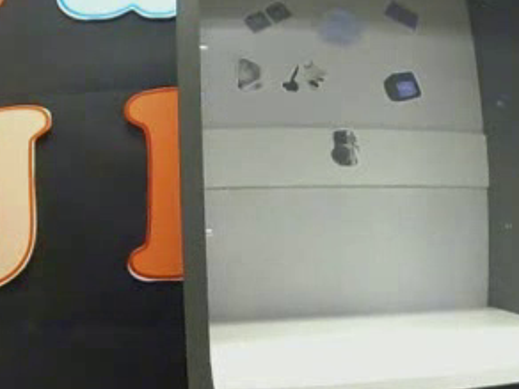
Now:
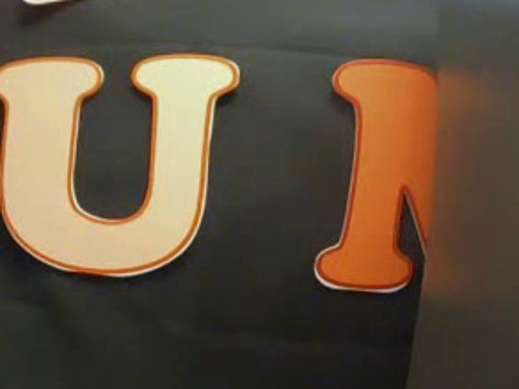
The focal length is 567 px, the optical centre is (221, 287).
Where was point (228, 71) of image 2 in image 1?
[42, 117]
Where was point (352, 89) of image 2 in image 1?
[141, 116]
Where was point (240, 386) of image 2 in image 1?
[85, 372]
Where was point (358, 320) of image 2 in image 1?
[153, 305]
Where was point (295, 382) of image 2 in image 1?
[127, 364]
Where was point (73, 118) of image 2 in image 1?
out of view
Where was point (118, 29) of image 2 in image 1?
out of view
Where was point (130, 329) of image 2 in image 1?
out of view
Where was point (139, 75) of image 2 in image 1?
out of view
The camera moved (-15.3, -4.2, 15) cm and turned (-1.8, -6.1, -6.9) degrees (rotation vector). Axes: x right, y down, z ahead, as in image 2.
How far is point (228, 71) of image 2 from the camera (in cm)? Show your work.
Match in image 1: (42, 117)
Lens distortion: too large to triangulate
Depth ≈ 64.9 cm
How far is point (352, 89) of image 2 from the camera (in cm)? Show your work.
Match in image 1: (141, 116)
Lens distortion: too large to triangulate
Depth ≈ 62.7 cm
